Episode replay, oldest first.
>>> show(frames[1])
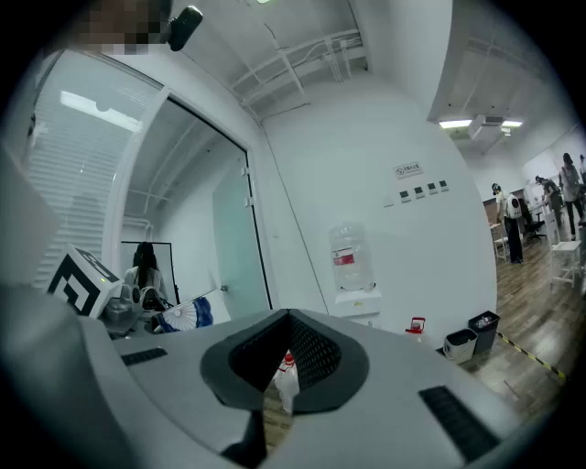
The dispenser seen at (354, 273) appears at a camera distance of 83.3 centimetres.
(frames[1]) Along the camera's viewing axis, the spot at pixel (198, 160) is 209.7 centimetres out.
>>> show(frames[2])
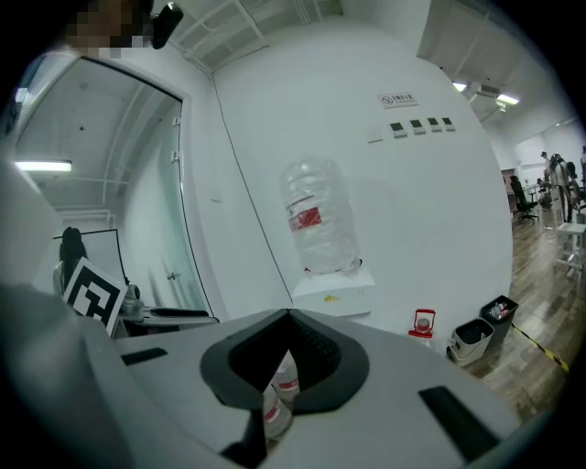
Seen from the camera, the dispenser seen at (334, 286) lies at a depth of 45.3 centimetres.
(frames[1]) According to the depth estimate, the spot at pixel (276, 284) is 108.7 centimetres from the camera.
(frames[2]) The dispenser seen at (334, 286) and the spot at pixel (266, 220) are 51.8 centimetres apart.
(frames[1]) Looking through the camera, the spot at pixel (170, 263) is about 137.1 centimetres away.
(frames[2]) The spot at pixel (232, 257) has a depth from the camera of 83.3 centimetres.
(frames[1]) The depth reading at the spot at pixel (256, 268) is 106.5 centimetres.
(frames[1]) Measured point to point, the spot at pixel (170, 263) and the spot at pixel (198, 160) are 192.2 centimetres apart.
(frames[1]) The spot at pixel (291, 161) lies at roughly 134.2 centimetres from the camera.
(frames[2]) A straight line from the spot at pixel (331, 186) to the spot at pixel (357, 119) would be 54.0 centimetres long.
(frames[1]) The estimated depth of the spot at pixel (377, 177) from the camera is 103.3 centimetres.
